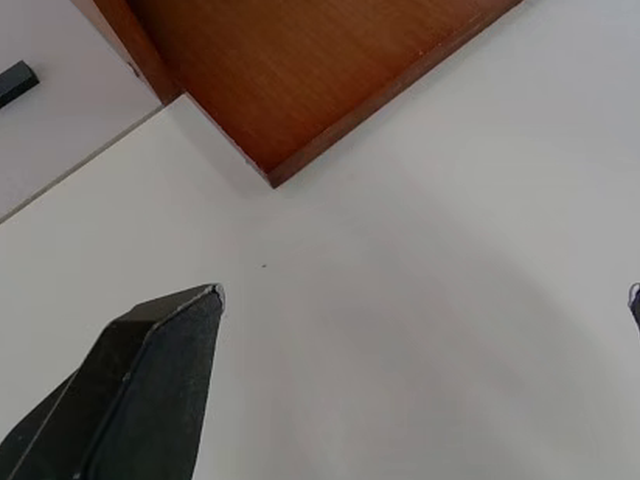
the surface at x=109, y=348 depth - 3.0 inches
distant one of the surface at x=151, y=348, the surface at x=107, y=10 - The surface at x=107, y=10
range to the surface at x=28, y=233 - 10.0 inches
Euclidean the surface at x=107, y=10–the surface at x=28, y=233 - 3.7 inches
